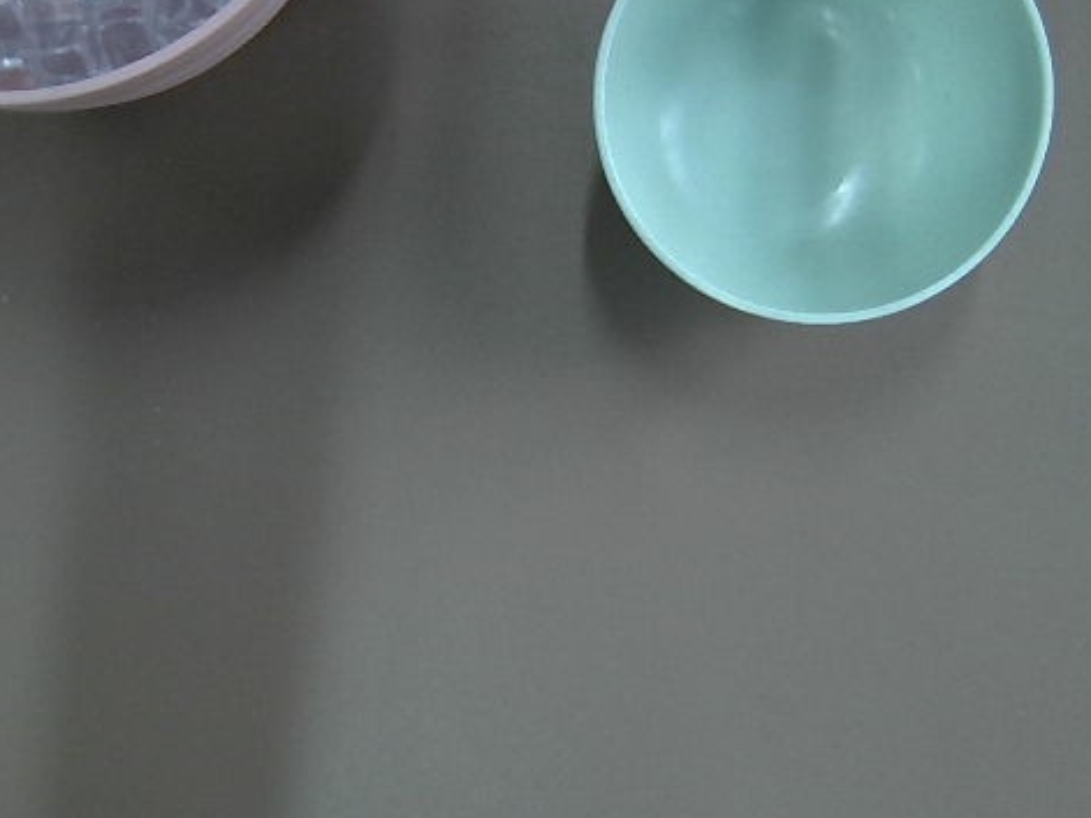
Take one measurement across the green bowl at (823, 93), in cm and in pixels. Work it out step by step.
Actual span ≈ 13.6 cm
Edge pixels: (596, 96), (1052, 96)
Span in pixels = 1052 - 596 = 456 px
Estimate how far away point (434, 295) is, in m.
0.380
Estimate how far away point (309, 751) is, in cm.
38.2
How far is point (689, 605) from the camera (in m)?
0.380
